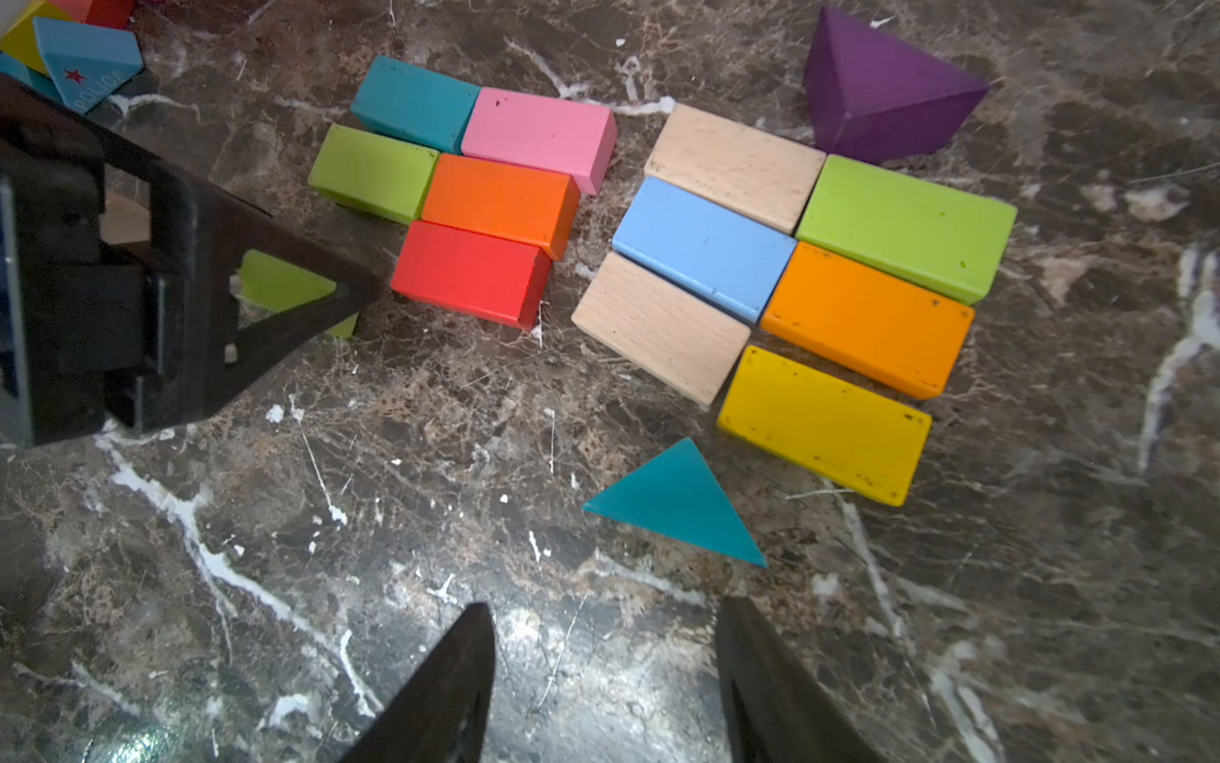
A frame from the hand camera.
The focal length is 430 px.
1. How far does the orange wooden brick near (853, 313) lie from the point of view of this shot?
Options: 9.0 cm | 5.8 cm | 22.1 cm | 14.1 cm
14.1 cm
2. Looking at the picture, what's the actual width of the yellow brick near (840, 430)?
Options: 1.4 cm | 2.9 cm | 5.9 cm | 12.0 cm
2.9 cm
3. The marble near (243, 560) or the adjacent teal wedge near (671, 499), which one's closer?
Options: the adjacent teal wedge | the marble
the adjacent teal wedge
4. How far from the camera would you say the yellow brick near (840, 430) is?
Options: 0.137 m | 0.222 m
0.137 m
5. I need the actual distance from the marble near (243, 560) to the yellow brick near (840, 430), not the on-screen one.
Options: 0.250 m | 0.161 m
0.250 m
